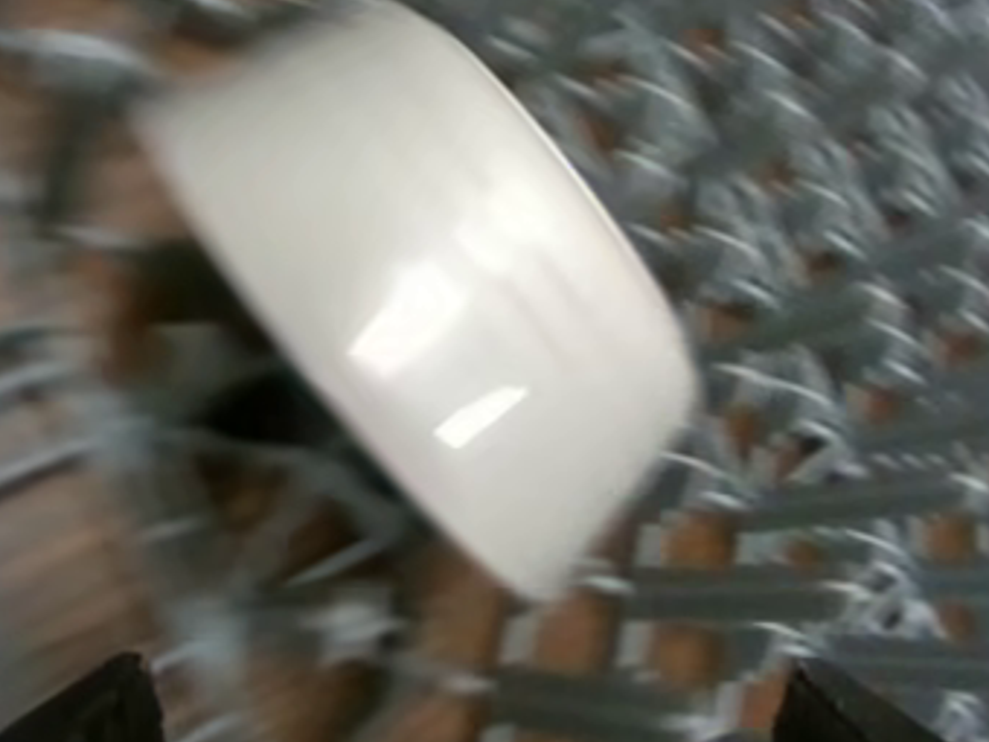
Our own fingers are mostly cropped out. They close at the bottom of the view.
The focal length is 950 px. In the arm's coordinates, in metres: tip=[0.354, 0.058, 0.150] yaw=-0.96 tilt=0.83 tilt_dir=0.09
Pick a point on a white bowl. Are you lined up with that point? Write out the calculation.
White bowl: at (405, 231)
Spot straight below the gripper: (174, 655)
Gap right in the picture ≈ 0.008 m
Gap up in the picture ≈ 0.066 m
Picture right, in the arm's axes = (cos(yaw), sin(yaw)) = (cos(-0.96), sin(-0.96)) = (0.574, -0.819)
Picture up, in the arm's axes = (-sin(yaw), cos(yaw)) = (0.819, 0.574)
Move = gap right × picture right + gap up × picture up = 0.008 × (0.574, -0.819) + 0.066 × (0.819, 0.574) = (0.059, 0.031) m
Goal = tip + move = (0.354, 0.058) + (0.059, 0.031) = (0.413, 0.089) m
Length of the move = √(0.059² + 0.031²) = 0.067 m
Lined up (within 0.02 m)? 0.067 ≥ 0.02, so no
